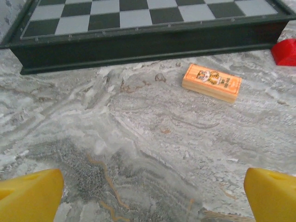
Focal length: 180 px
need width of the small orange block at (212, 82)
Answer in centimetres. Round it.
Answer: The real width of the small orange block at (212, 82) is roughly 3 cm.
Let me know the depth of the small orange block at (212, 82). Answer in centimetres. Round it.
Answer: From the lens, the small orange block at (212, 82) is about 20 cm away.
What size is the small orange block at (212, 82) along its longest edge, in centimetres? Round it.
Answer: In the real world, the longest dimension of the small orange block at (212, 82) is about 6 cm.
